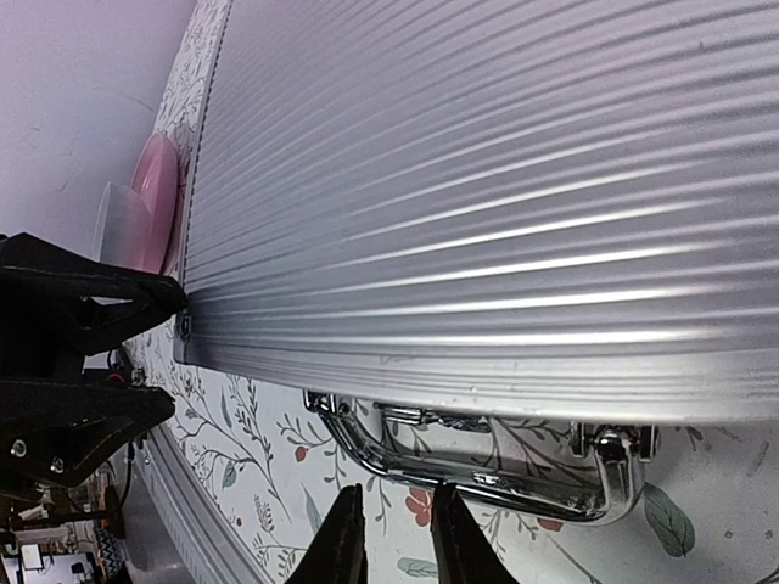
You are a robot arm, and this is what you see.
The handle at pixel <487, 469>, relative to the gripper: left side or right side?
Right
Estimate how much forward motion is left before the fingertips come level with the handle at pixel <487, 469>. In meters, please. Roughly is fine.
About 0.02 meters
